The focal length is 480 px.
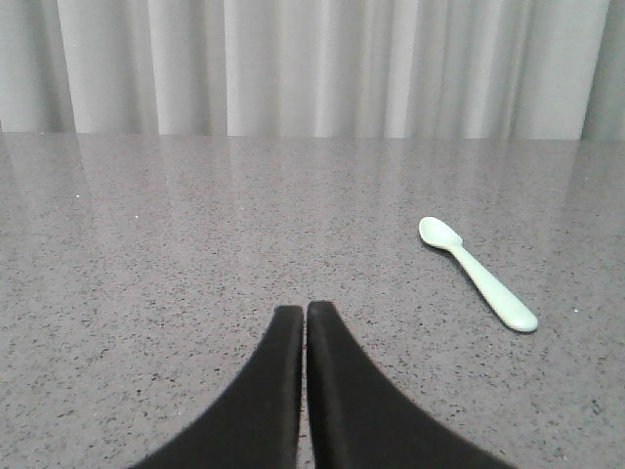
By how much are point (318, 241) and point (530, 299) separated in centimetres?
17.2

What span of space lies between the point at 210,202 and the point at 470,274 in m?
0.276

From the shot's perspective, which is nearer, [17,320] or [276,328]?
[276,328]

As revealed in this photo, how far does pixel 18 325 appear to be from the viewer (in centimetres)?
31.4

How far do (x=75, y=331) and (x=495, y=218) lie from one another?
38.3 cm

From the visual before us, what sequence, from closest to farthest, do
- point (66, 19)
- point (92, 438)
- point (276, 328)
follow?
point (276, 328)
point (92, 438)
point (66, 19)

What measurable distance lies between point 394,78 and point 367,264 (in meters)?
0.464

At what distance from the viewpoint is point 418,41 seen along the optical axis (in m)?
0.741

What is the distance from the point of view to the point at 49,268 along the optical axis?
384mm

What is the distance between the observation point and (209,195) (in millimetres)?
533

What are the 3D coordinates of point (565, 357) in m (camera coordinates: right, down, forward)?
(0.156, 0.084, 0.288)

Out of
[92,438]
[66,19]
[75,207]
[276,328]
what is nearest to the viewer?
[276,328]

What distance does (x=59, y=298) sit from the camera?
344mm

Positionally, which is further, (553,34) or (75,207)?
(553,34)

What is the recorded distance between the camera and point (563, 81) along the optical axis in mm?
758

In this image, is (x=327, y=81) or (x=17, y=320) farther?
(x=327, y=81)

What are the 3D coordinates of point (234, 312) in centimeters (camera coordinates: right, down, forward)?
(-4.5, 6.7, 32.8)

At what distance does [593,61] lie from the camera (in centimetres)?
73.3

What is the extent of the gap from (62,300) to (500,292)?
0.305m

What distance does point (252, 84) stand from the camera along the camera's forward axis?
782mm

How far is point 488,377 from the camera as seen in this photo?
271 millimetres

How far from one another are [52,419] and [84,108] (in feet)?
2.136

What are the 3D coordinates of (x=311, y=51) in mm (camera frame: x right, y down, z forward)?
(16, -256, 764)
